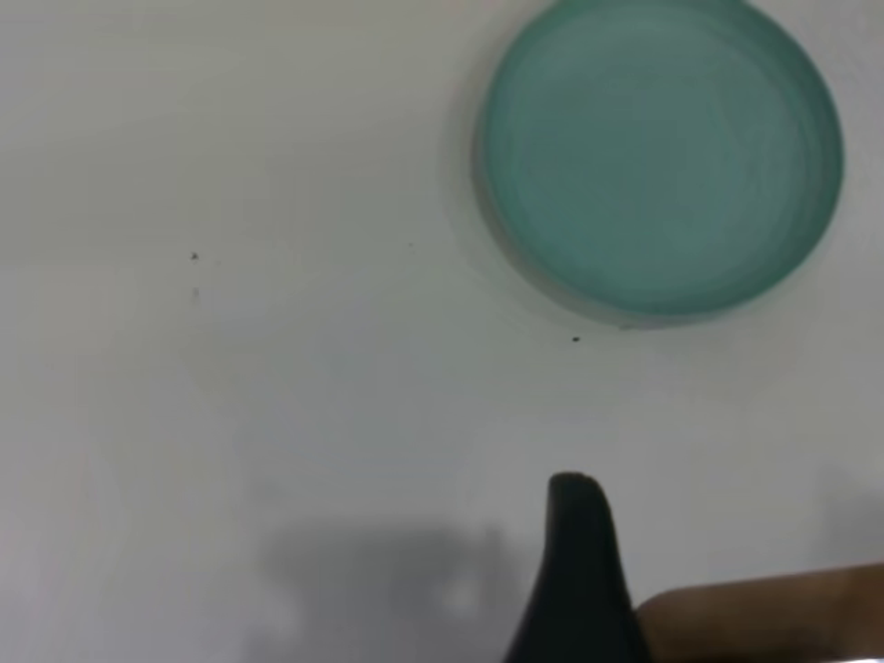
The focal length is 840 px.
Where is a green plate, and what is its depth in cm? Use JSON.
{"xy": [662, 158], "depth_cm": 48.3}
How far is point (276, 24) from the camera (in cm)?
49.8
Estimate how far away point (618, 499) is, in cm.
44.1
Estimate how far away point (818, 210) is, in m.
0.475
